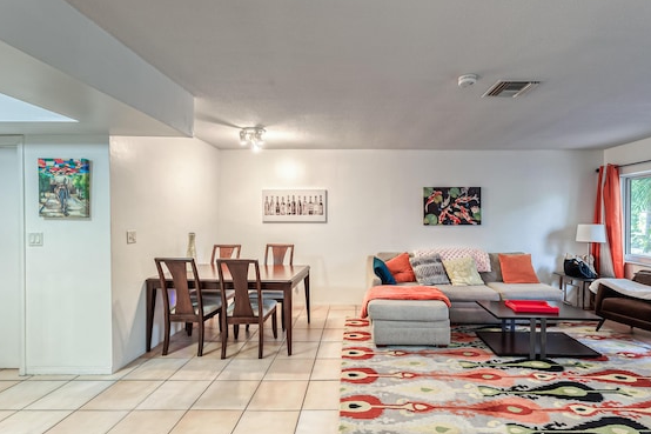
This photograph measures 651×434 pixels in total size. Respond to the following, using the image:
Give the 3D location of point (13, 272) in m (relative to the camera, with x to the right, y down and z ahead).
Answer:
(-2.69, 0.48, 3.38)

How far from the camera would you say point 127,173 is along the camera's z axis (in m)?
3.46

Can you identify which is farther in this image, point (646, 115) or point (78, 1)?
point (646, 115)

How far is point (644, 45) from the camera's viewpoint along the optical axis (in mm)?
2092

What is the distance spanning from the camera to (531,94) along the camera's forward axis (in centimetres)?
300

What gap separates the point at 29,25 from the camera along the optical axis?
167cm

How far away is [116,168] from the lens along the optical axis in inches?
131

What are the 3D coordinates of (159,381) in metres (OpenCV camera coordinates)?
(-1.32, 1.32, 3.06)

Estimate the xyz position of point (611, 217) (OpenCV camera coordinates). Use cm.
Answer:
(394, 0, 497)

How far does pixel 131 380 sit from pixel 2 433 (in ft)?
2.67

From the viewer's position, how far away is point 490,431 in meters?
2.23

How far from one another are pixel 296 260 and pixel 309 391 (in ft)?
9.45

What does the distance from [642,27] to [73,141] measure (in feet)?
13.1

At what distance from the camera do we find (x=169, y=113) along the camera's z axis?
2853mm

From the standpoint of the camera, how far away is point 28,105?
2910 mm

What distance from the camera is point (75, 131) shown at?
10.3 ft

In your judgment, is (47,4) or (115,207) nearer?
(47,4)

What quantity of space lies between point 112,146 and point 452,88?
2.83m

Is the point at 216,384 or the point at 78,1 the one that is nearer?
the point at 78,1

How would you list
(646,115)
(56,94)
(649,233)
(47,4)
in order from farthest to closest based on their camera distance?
(649,233) > (646,115) > (56,94) > (47,4)

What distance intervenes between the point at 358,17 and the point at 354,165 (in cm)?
374

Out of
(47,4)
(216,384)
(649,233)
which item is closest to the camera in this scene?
(47,4)

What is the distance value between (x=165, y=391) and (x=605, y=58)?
3799 millimetres
